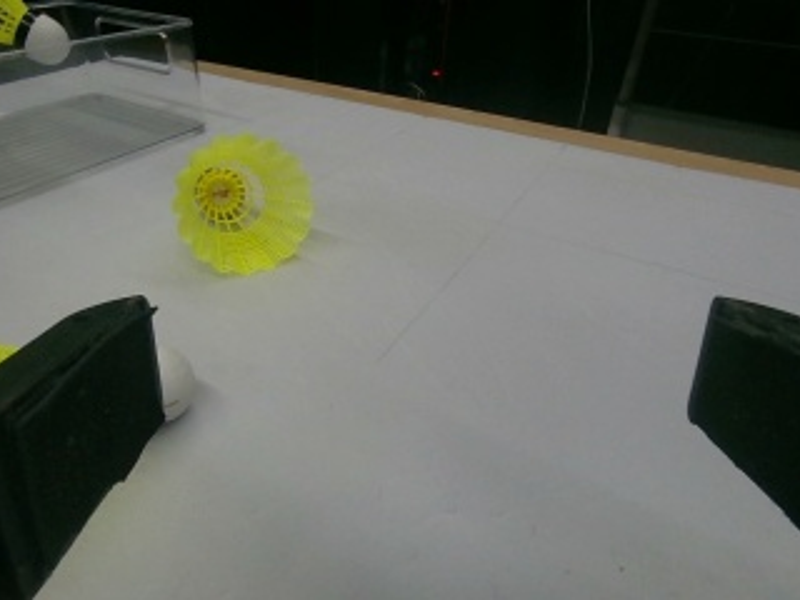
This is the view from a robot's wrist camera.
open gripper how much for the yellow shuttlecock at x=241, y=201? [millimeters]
64 millimetres.
